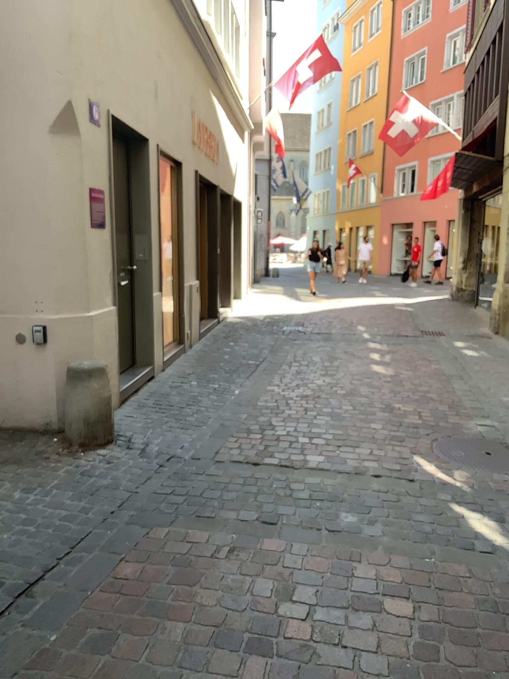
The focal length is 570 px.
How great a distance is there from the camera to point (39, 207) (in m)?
3.84

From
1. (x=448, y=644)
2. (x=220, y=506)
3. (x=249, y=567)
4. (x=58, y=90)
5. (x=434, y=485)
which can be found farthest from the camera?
(x=58, y=90)

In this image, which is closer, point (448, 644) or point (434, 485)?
point (448, 644)

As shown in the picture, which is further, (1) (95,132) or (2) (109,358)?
(2) (109,358)

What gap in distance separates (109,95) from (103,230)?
1.11 meters

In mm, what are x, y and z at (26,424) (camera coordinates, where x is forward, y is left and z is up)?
(4078, 1637, -621)

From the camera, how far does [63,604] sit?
7.09 feet

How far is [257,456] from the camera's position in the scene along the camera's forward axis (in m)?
3.73

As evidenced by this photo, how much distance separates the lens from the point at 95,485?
3.23 meters

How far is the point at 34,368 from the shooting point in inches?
158

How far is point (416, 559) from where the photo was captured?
250cm

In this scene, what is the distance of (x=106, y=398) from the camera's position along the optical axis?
384 cm

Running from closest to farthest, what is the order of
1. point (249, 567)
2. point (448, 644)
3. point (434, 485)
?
point (448, 644) < point (249, 567) < point (434, 485)

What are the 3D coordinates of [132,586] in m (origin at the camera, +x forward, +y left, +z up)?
(2.27, 0.49, -0.99)

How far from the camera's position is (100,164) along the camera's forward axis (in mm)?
4293

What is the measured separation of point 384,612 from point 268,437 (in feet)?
6.66

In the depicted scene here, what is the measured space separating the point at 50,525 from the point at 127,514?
1.20 feet

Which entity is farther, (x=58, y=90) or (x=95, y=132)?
(x=95, y=132)

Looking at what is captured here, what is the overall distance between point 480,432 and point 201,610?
2.90 meters

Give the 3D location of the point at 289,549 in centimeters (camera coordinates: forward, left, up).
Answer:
(257, -15, -95)

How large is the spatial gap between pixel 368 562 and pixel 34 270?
2.87 m

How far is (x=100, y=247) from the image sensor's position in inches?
174

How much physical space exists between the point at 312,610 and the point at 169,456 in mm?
1770
